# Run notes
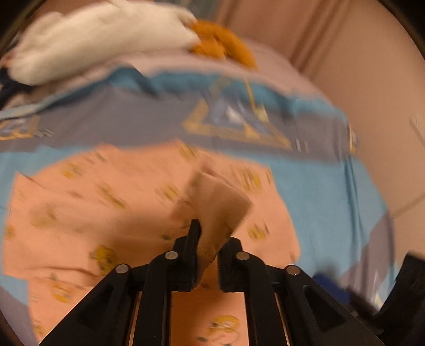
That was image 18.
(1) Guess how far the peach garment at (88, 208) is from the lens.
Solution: 15.5 centimetres
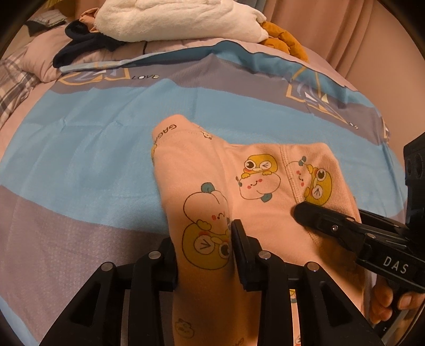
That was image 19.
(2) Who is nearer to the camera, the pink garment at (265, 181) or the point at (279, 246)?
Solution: The point at (279, 246)
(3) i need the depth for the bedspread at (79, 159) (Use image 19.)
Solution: 14.3 centimetres
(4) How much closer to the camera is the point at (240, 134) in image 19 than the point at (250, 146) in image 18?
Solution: 9.0 centimetres
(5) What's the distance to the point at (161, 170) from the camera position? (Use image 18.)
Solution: 21.2 centimetres
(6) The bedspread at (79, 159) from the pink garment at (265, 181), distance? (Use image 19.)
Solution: 20.0 centimetres
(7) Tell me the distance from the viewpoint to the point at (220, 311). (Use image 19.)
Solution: 6.7 centimetres
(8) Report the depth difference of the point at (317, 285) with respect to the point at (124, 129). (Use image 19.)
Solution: -12.9 centimetres
